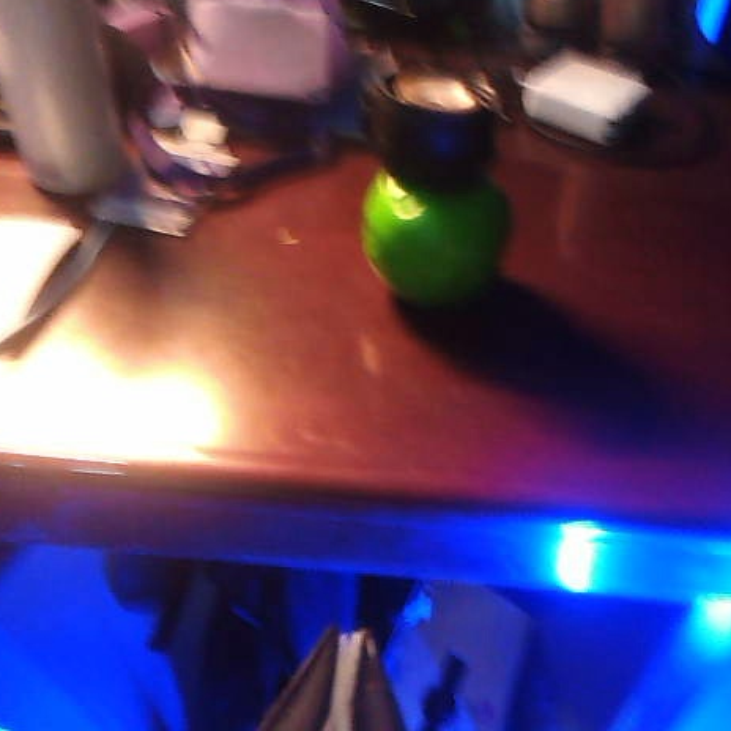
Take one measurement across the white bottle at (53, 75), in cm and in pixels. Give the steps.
Physical size ≈ 6.2 cm
Edges: (2, 92), (103, 59)
Size in pixels = √((103 − 2)² + (92 − 59)²) = 106 px
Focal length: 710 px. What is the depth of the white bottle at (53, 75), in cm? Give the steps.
Distance = focal length × physical size / size in pixels = 710 × 6.2 / 106 = 41.5 cm
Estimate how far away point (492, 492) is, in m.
0.316
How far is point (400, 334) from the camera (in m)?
0.390
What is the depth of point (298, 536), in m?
0.327
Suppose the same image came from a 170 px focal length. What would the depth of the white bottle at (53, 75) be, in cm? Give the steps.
Distance = focal length × physical size / size in pixels = 170 × 6.2 / 106 = 9.9 cm
